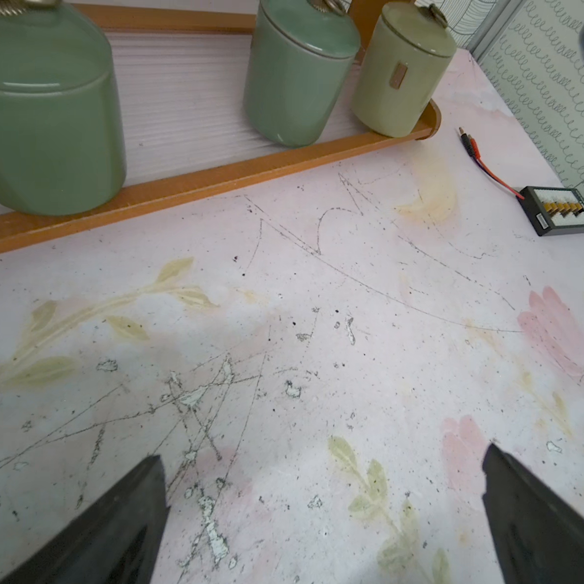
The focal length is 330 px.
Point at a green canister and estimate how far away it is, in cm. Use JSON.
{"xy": [306, 38], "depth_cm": 23.1}
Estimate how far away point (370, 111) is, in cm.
34.3
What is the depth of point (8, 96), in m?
0.134
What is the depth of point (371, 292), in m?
0.292
